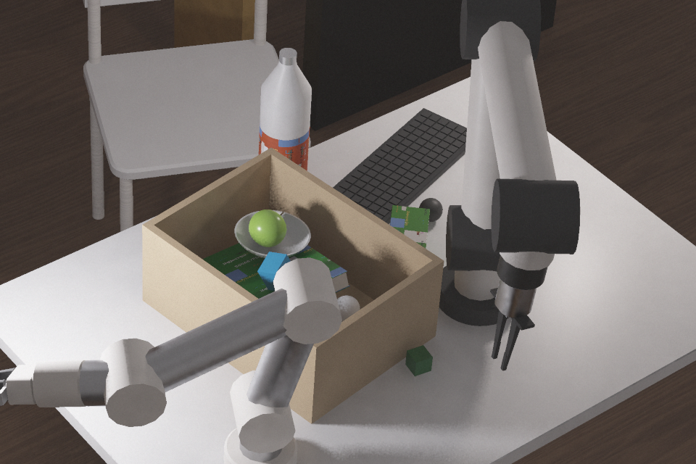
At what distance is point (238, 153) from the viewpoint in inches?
191.92

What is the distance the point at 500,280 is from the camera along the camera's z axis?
3451 millimetres

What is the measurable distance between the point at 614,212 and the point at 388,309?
627mm

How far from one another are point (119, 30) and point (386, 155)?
1.97m

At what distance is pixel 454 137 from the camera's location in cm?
420.1

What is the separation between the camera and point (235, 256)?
383.0 centimetres

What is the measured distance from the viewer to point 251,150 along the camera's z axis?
4.88m

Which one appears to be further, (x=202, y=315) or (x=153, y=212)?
(x=153, y=212)

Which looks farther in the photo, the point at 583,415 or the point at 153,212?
the point at 153,212

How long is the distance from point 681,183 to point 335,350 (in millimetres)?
2216

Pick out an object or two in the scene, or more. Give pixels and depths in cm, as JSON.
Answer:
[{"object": "block", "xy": [419, 360], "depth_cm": 372.5}]

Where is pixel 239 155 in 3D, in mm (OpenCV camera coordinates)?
(-233, -164, 4869)

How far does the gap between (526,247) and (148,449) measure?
70.3cm

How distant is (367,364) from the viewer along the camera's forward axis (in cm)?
368.8

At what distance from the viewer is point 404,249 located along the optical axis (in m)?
3.75

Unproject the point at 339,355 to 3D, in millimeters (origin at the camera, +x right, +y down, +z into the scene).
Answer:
(-13, 196, 3603)

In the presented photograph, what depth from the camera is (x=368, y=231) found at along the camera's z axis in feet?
12.45

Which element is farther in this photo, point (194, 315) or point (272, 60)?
point (272, 60)
